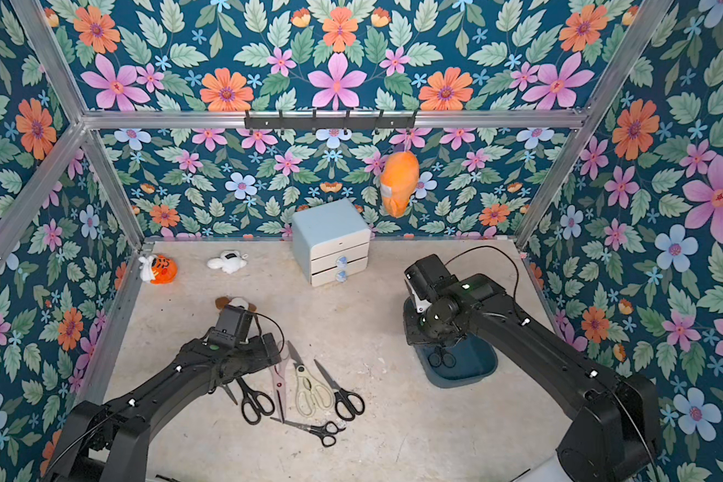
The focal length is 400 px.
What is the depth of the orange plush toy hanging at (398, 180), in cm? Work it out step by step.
Actual span ≈ 14.8 cm
Edge pixels: (384, 207), (411, 153)
Span in the image = √((411 − 384)² + (207 − 153)²) = 60 px
Distance from the camera = focal length × actual span ÷ span in the image = 400 × 14.8 ÷ 60 = 98.7 cm
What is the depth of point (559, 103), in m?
0.94
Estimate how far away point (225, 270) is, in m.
1.13
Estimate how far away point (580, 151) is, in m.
1.00
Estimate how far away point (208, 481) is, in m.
0.81
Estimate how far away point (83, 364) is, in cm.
99.9
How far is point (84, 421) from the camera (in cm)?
44.6
